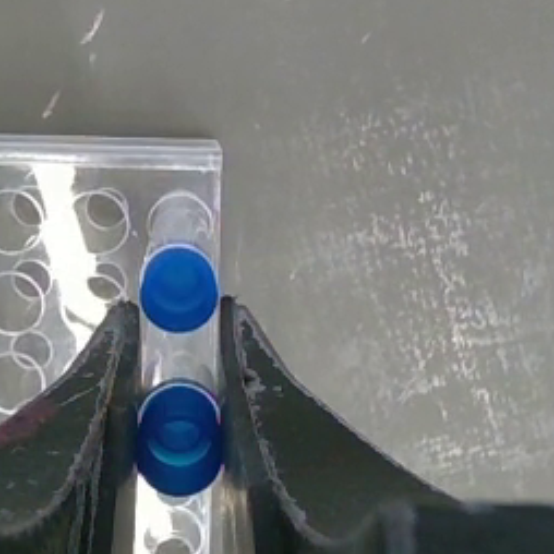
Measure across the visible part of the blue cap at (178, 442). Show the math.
True span ≈ 1.6 cm
Endpoints: (178, 380), (178, 494)
Span in pixels = 494 - 380 = 114 px
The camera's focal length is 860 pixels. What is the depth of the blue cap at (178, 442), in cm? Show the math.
Depth = focal length × true span / span in pixels = 860 × 1.6 / 114 = 12.1 cm
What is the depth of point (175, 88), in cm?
22.2
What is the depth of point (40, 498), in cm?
7.2
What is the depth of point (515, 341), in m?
0.233
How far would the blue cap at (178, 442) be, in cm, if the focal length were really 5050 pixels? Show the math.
Depth = focal length × true span / span in pixels = 5050 × 1.6 / 114 = 70.9 cm
